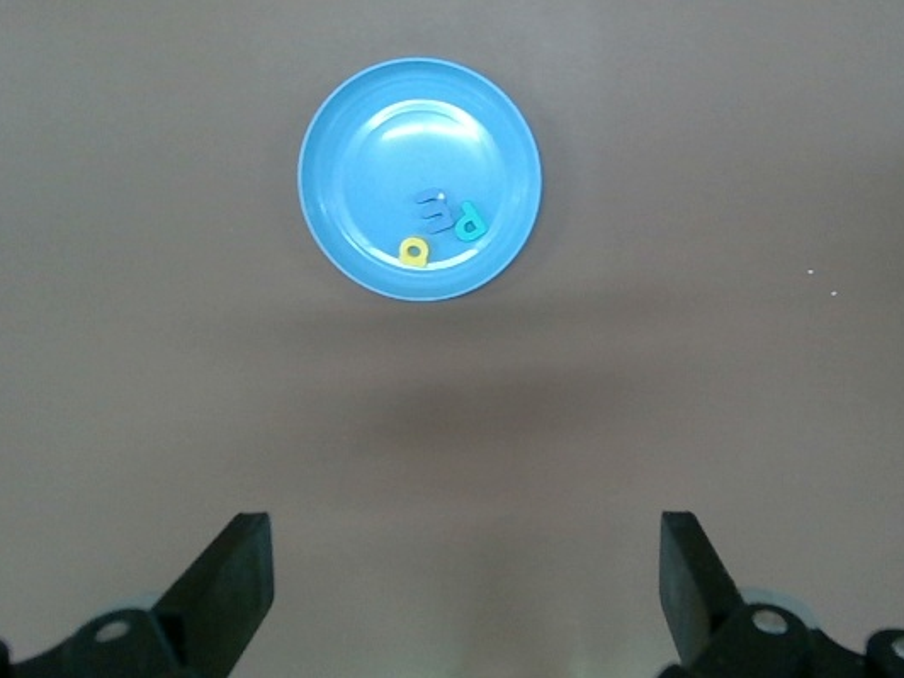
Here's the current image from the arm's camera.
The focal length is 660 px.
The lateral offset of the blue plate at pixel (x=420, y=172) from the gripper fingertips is 7 cm to the left.
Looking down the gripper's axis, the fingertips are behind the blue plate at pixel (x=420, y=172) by 40 cm.
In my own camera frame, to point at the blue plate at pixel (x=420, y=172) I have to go up.
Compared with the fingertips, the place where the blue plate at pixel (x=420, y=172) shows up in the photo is higher.
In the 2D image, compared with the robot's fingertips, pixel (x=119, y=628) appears lower.
